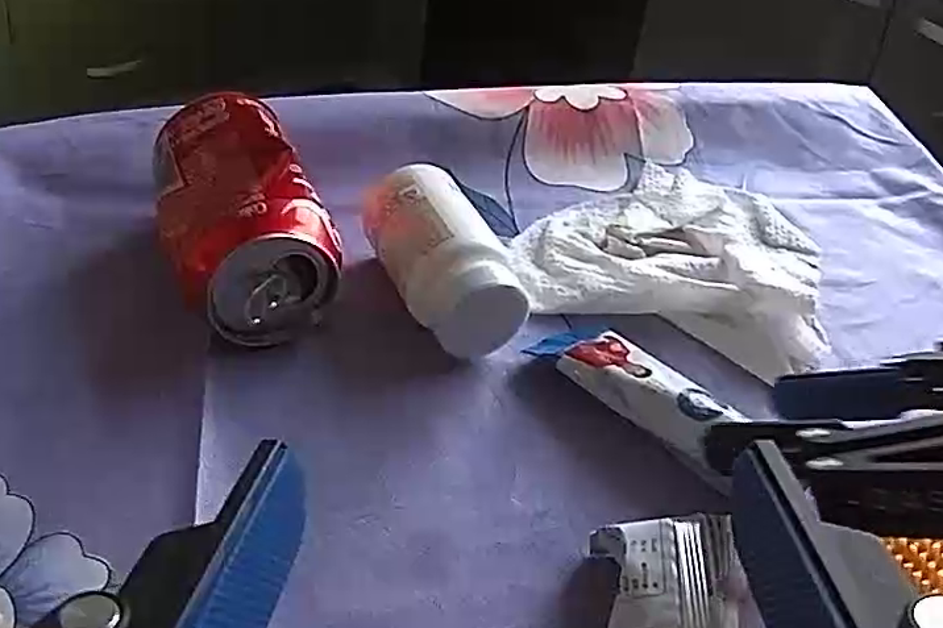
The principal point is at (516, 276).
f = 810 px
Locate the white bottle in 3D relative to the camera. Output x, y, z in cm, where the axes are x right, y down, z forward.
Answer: -3.0, -0.4, 31.8
